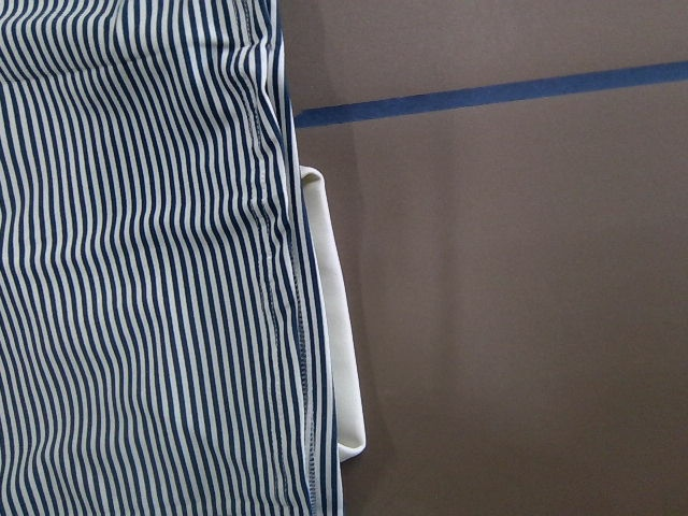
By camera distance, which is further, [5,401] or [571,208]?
[5,401]

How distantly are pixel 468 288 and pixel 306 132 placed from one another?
126mm

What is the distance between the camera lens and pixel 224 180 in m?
0.277

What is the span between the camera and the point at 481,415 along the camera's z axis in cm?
28.0

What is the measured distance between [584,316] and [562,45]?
0.148 meters

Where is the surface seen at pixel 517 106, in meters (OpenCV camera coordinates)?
(0.094, -0.082, 0.271)

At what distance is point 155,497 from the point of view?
0.287 meters

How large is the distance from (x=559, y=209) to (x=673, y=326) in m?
0.089

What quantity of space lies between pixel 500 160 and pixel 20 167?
275mm

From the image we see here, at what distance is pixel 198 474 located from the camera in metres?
0.285

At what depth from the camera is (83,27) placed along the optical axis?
0.890ft

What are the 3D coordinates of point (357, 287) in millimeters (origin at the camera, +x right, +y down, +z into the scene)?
(7, 18, 282)

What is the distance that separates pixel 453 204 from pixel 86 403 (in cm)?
24.2

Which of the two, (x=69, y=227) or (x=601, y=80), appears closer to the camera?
(x=601, y=80)

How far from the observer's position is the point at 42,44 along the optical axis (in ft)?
0.904

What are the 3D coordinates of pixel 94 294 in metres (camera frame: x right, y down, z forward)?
(-0.146, 0.022, 0.288)

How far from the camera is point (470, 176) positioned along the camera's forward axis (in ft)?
0.900

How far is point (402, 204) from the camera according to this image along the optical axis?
0.278 meters

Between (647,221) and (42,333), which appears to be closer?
(647,221)

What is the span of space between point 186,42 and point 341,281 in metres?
0.154

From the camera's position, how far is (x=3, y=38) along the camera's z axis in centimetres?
27.7
